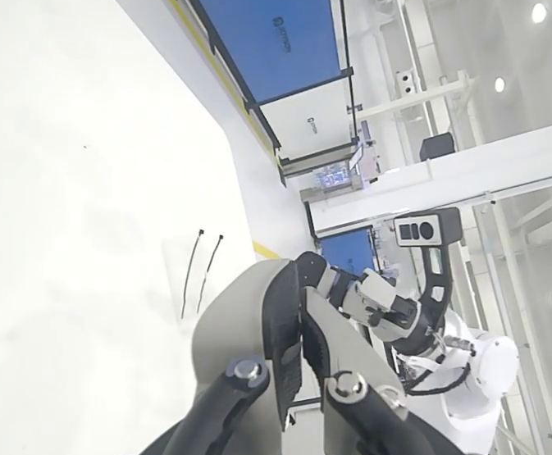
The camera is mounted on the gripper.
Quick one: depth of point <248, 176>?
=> I'd estimate 2771 millimetres.
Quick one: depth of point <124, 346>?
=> I'd estimate 317 millimetres.
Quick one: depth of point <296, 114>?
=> I'd estimate 3364 millimetres.
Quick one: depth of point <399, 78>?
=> I'd estimate 4978 millimetres.
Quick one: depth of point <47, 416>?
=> I'd estimate 226 millimetres.
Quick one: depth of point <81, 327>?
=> I'd estimate 278 millimetres.
